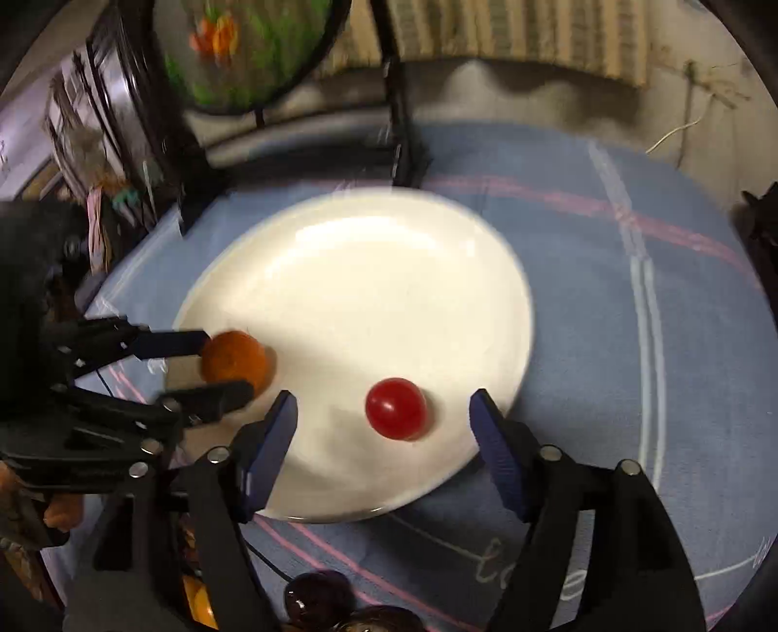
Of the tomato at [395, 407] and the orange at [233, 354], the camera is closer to the tomato.
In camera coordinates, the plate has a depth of 8.8 in.
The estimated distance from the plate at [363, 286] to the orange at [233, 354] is 4.2 in.
